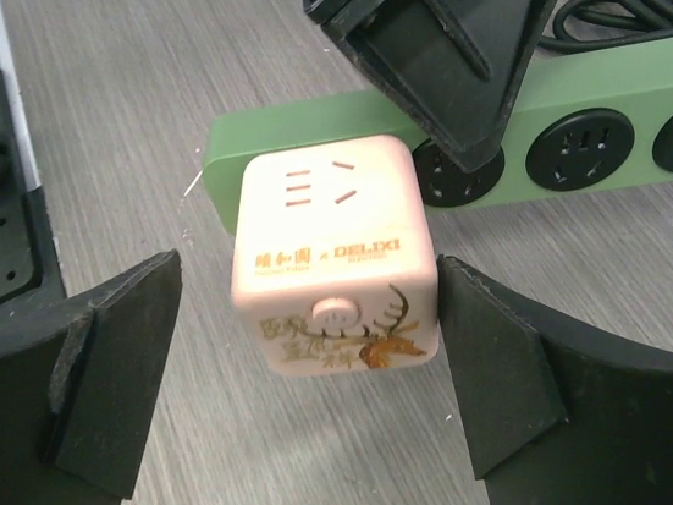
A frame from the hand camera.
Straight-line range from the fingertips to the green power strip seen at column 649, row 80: 5.1 inches.
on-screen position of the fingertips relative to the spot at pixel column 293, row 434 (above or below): Above.
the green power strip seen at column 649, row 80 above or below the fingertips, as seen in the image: Above.
